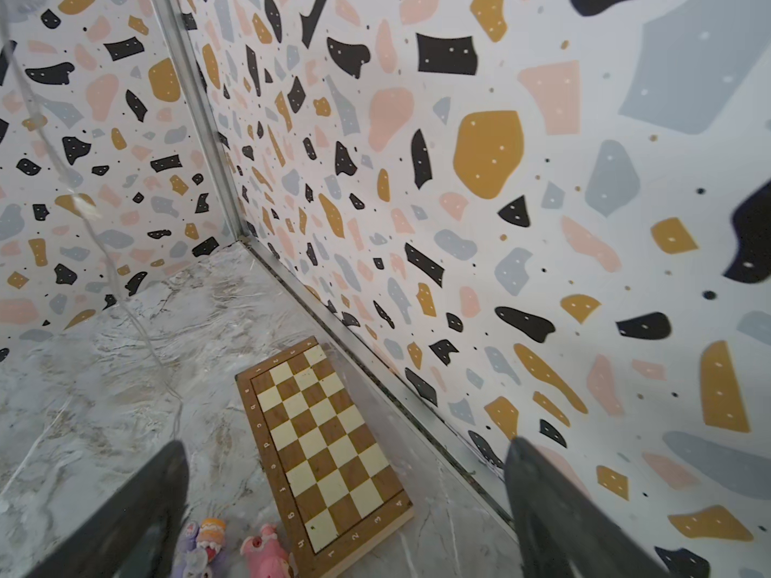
Query: To look directly at the pink toy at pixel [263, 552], should a person sharing the camera's viewpoint turn right or left?
Result: Left.
Query: After a quarter turn to the right, which edge would the pink toy be closer to, the top or bottom?
Result: Top.
